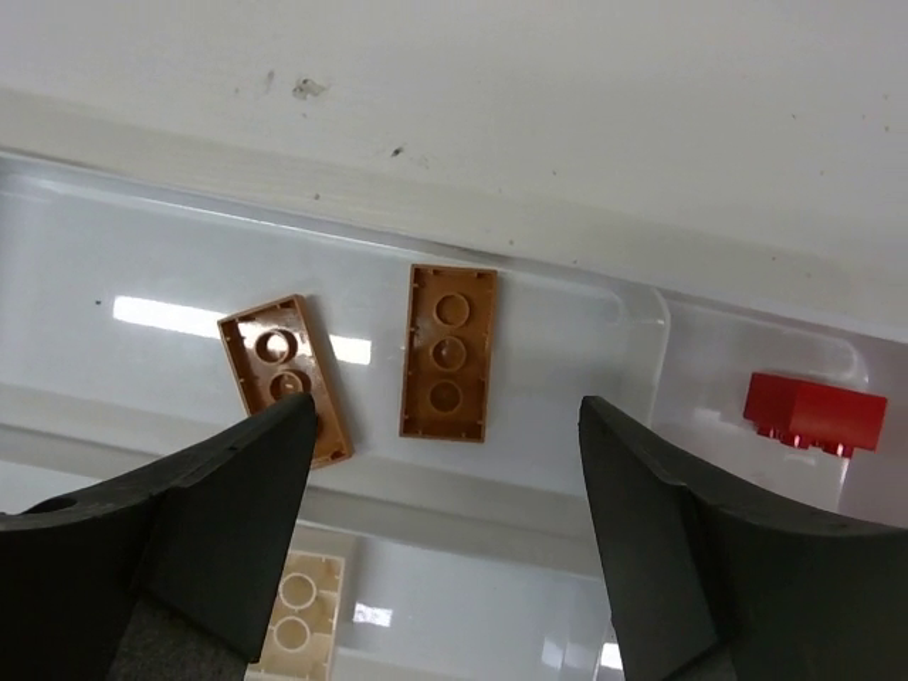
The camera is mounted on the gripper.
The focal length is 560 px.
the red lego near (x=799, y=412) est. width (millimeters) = 23
